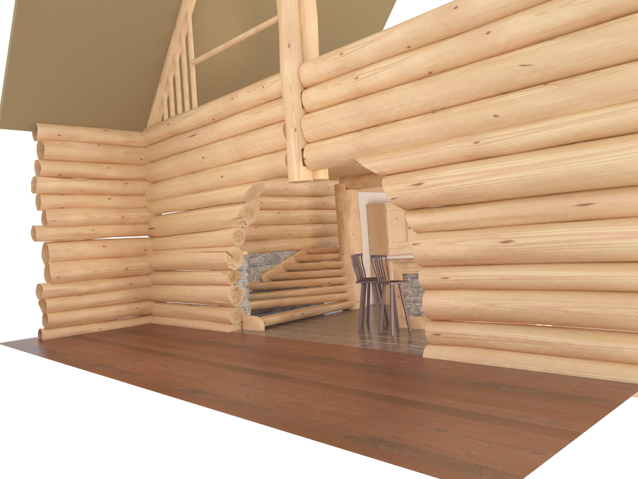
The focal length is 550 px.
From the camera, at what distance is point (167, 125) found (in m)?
11.9

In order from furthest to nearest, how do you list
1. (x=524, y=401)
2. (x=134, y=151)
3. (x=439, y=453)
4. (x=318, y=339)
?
(x=134, y=151) → (x=318, y=339) → (x=524, y=401) → (x=439, y=453)

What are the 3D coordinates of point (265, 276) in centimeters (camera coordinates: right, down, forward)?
(-124, 86, 1276)

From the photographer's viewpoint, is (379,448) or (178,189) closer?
(379,448)

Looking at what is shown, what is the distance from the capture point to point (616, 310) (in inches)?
219

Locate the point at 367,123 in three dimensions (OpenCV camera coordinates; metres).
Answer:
(0.70, -1.66, 7.95)

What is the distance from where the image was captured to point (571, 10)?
19.2ft

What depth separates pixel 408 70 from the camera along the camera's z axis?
24.3 feet

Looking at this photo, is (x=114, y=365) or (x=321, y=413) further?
(x=114, y=365)

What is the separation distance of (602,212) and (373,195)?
8.07 meters

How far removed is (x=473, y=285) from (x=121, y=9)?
8638mm

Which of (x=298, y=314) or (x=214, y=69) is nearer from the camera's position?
(x=298, y=314)

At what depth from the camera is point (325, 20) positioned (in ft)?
45.6

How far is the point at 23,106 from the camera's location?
427 inches

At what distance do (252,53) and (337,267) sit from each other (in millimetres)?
5490

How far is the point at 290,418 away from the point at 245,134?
6142mm

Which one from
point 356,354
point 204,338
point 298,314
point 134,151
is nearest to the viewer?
point 356,354

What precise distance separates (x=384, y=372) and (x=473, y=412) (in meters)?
1.76

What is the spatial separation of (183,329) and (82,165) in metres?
4.07

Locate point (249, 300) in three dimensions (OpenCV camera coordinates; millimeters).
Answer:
(-1478, 1293, 11759)

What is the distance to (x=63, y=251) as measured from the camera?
1142 centimetres

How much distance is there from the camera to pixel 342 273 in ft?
42.0

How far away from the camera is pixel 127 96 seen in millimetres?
11998
